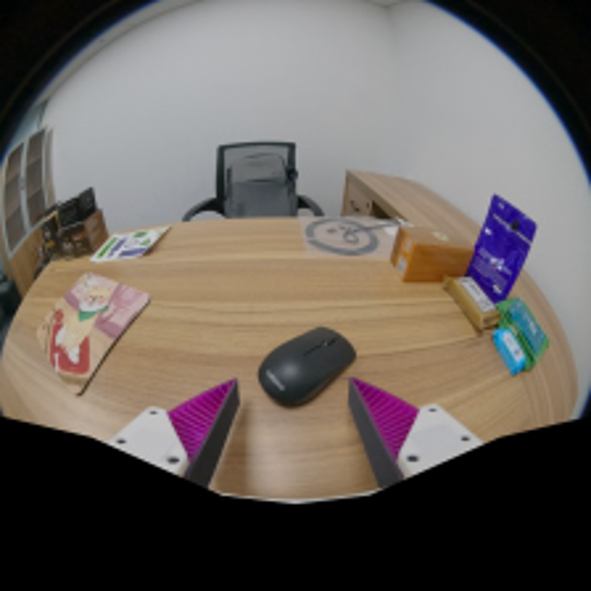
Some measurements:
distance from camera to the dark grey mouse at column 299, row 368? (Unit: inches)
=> 8.1in.
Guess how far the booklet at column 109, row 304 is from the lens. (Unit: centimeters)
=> 28.5cm.
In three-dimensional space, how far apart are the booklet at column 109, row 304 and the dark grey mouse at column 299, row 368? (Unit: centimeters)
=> 32.3cm.
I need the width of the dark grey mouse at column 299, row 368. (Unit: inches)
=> 2.2in.
